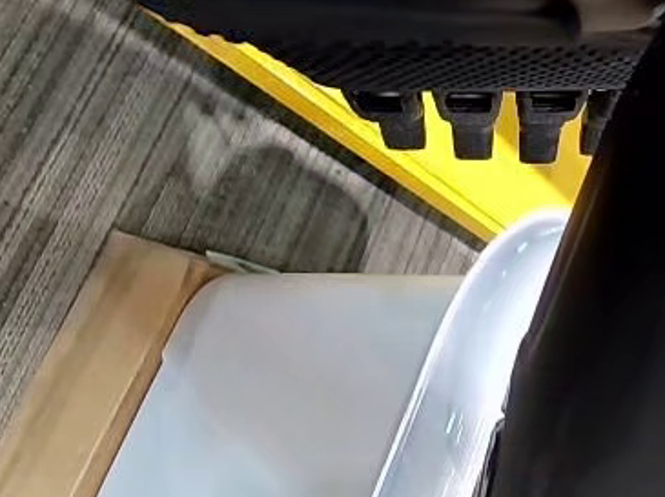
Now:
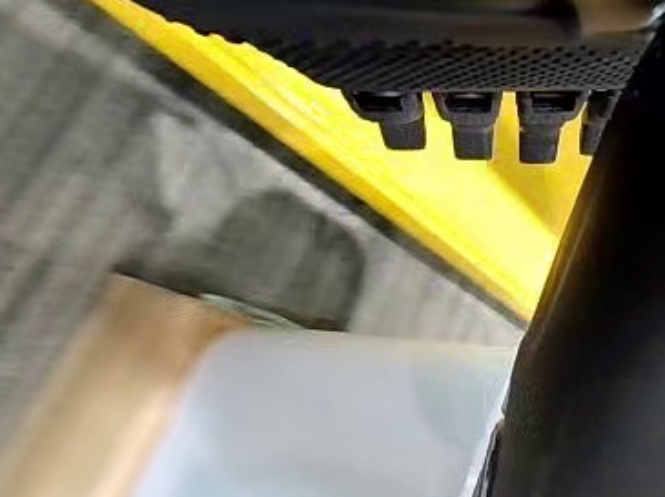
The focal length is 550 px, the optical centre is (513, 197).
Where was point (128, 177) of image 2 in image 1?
[124, 136]
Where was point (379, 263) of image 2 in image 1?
[384, 222]
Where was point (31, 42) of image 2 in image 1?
[16, 2]
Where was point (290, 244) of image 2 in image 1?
[290, 203]
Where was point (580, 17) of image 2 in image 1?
on the gripper
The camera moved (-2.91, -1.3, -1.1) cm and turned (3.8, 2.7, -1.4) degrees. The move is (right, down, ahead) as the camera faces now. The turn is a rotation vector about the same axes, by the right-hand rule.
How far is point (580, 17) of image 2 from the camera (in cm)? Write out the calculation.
Match in image 1: it moves with the camera, so can't triangulate
Depth by eye ≈ 5.8 cm
